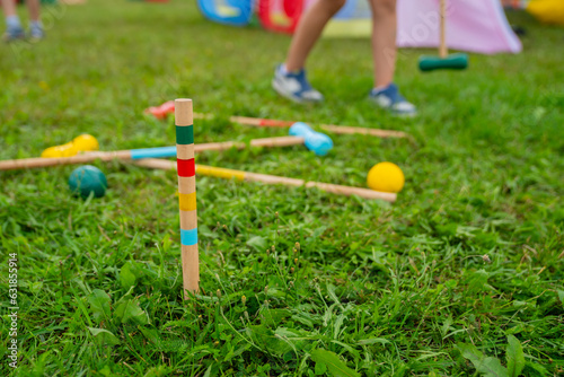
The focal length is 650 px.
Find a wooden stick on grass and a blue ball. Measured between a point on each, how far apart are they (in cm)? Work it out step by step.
Wooden stick on grass: at (271, 178), depth ≈ 135.0 cm
Blue ball: at (88, 182), depth ≈ 127.8 cm
Offset across the image ≈ 36.0 cm
Depth offset = 135.0 − 127.8 = 7.2 cm
Distance = √(offset across the image² + depth offset²) = √(36.0² + 7.2²) = 36.7 cm
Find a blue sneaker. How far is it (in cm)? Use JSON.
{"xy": [294, 86], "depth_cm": 192.8}
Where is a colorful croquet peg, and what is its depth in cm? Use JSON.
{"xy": [187, 194], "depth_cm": 93.4}
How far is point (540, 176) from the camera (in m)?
1.44
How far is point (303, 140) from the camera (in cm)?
155.3
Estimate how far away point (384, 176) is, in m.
1.33
